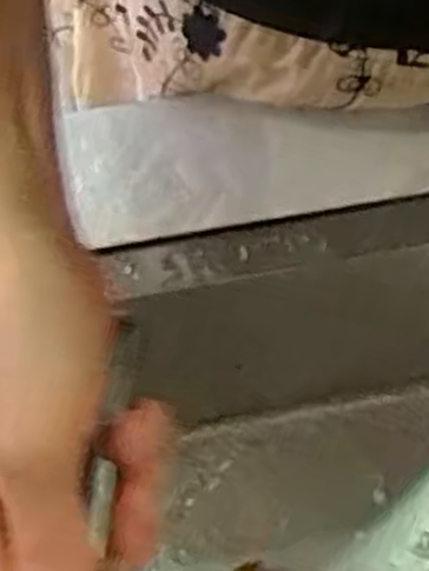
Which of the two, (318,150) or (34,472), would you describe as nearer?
(34,472)

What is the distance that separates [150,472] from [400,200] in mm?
202

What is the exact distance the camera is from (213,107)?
0.43 m

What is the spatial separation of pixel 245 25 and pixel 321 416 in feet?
0.96

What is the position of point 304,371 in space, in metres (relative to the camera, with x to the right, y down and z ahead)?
(0.061, 0.057, 0.600)

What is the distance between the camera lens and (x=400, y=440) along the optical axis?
0.58 meters

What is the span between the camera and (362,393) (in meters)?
0.60

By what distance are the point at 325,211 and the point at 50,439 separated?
21.1 centimetres

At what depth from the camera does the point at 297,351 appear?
60.4 cm

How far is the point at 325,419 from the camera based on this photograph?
590 mm

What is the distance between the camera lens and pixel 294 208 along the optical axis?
0.41m

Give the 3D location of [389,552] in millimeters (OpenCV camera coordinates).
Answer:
(109, 167, 560)

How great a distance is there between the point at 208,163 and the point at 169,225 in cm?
3.6

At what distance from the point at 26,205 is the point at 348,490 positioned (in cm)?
37.7

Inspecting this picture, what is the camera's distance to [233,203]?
41.9 centimetres

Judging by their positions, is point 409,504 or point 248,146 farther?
point 409,504

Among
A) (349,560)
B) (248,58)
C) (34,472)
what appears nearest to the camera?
(34,472)

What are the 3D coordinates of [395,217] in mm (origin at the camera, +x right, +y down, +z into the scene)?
(85, -32, 417)

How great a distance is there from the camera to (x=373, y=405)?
592 mm

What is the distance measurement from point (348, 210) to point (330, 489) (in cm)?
23.1

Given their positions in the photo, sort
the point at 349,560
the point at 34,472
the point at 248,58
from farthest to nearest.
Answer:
the point at 349,560
the point at 248,58
the point at 34,472

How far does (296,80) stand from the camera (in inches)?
15.50

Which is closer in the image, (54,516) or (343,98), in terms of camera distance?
(54,516)
